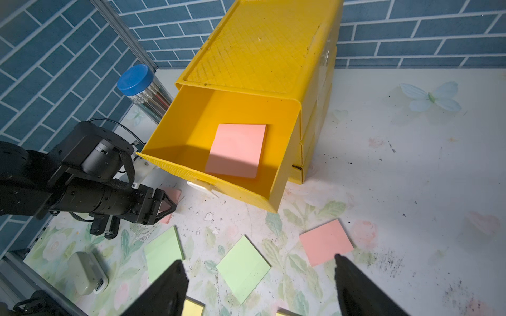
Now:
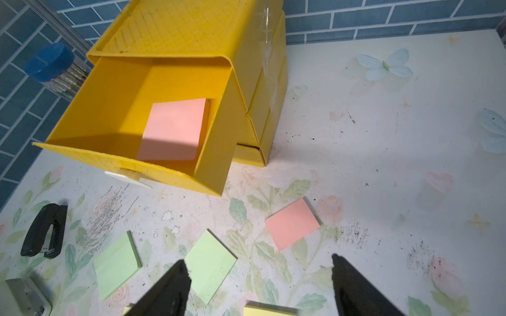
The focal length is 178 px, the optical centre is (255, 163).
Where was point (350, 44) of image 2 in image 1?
[394, 72]
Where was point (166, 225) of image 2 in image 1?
[208, 225]
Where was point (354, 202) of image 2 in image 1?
[390, 231]
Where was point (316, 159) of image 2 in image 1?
[353, 183]
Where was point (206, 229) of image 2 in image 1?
[244, 235]
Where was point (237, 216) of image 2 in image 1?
[273, 227]
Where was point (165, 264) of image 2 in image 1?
[205, 260]
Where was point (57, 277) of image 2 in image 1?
[114, 256]
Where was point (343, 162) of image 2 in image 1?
[380, 190]
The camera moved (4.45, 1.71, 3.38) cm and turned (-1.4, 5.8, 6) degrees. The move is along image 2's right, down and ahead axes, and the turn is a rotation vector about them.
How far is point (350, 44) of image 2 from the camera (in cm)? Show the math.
In image 1: (394, 72)
Lens distortion: small, but non-square pixels can throw off triangulation
Estimated depth ≈ 44.0 cm
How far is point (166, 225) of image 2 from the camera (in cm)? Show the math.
In image 1: (208, 225)
Lens distortion: small
Without the rotation = (208, 225) rotated by (1.4, -5.8, -6) degrees = (195, 228)
Disparity in x = 195 - 166 = 29 px
Pixels from centre = 195 - 255 = -60 px
Depth = (focal length × move right - pixels from centre × move ahead) / disparity = (178 × 4.45 - (-60) × 3.38) / 29 = (792.1 - (-202.8)) / 29 = 994.9 / 29 = 34.3 cm
